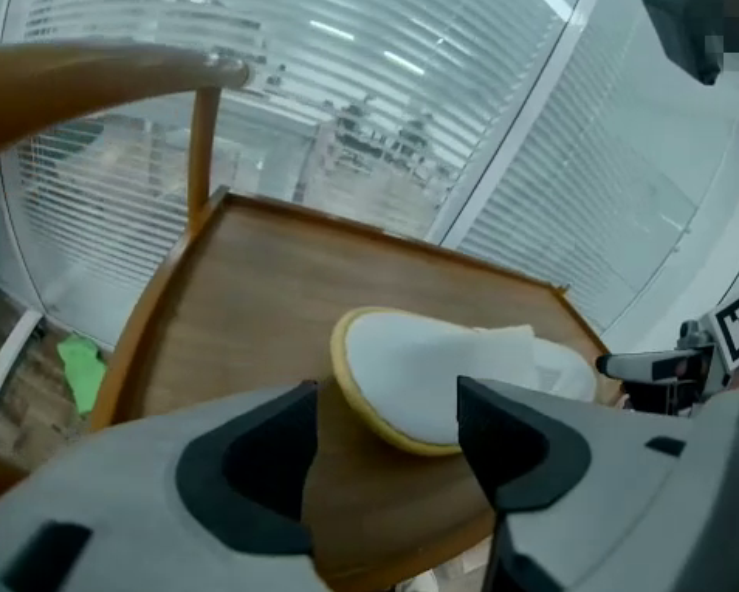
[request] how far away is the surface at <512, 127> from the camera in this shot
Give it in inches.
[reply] 11.3
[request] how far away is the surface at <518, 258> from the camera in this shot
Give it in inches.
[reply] 19.7
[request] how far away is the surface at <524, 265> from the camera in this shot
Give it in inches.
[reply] 20.5
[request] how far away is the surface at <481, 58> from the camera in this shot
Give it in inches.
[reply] 8.7
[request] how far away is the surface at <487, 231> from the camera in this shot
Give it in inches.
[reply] 17.3
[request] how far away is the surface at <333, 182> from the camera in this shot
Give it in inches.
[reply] 13.7
